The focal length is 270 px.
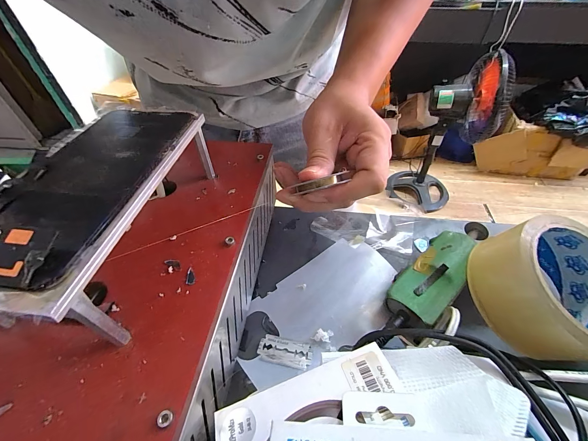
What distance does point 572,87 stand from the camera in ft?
4.14

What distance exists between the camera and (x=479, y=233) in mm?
263

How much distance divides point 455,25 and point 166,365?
164.0 centimetres

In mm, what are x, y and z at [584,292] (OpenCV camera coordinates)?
(226, 56, 208)

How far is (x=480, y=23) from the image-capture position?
44.89 inches

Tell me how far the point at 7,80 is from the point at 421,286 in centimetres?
257.4

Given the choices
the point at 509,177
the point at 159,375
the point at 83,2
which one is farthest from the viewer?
the point at 509,177

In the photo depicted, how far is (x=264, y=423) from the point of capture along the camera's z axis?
144 millimetres

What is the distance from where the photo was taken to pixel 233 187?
22.8 centimetres

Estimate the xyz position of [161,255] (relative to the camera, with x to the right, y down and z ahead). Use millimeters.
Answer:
(-90, 23, 181)

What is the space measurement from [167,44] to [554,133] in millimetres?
1774

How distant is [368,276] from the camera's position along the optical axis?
0.811 ft

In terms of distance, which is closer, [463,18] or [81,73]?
[463,18]

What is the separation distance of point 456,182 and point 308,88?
1.45 m

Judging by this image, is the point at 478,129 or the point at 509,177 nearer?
the point at 478,129

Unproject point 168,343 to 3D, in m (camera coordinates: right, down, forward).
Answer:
(-0.067, 0.065, 0.142)

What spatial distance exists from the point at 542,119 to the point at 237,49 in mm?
1691

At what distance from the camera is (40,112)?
1811 mm

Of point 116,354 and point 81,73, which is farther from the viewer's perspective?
point 81,73

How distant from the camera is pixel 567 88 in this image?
1288 millimetres

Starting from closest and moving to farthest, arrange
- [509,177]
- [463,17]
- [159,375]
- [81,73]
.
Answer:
[159,375], [463,17], [81,73], [509,177]

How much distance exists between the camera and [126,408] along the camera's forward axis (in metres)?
0.12

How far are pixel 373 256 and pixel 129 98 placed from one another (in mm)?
1642
